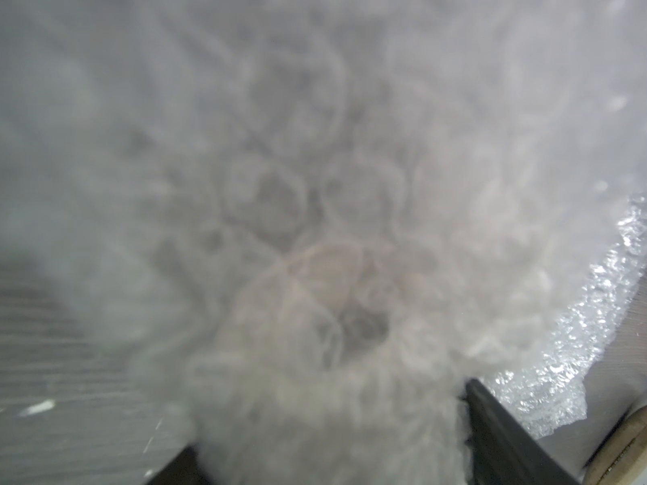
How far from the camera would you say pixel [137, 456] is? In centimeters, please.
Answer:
10.6 centimeters
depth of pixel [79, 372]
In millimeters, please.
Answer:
87 millimeters
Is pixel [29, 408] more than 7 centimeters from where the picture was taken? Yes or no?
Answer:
yes
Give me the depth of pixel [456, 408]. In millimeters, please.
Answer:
84 millimeters
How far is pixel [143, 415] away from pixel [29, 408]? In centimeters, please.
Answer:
2.8 centimeters
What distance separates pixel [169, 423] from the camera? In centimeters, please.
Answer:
10.2 centimeters
